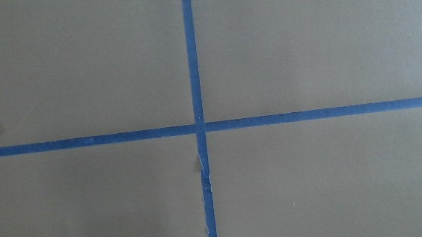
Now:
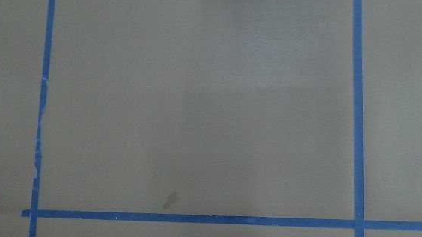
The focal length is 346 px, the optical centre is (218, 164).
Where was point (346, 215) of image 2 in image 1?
[186, 121]
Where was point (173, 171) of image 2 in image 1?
out of view
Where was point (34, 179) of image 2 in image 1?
out of view
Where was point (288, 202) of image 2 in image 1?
[125, 116]
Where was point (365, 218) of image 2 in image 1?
[205, 121]
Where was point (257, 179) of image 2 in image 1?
[88, 95]
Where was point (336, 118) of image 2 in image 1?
[164, 19]
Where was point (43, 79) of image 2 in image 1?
out of view
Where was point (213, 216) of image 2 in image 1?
[46, 143]
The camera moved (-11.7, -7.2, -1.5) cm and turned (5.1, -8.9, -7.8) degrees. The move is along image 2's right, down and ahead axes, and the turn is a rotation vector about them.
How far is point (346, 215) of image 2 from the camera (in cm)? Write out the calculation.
Same point in image 1: (186, 121)
Lens distortion: small
Without the rotation = (186, 121) rotated by (-5.1, 8.9, 7.8) degrees = (244, 152)
Disparity in x = 244 - 346 = -102 px
Pixels from centre = 244 - 218 = 26 px
Depth = (focal length * move right - pixels from centre * move ahead) / disparity = (346 * (-11.7) - 26 * (-1.5)) / (-102) = (-4048.2 - (-39)) / (-102) = -4009.2 / (-102) = 39.3 cm
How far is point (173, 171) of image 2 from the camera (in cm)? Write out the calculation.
Same point in image 1: out of view, so can't triangulate
Estimated depth ~ 42.7 cm
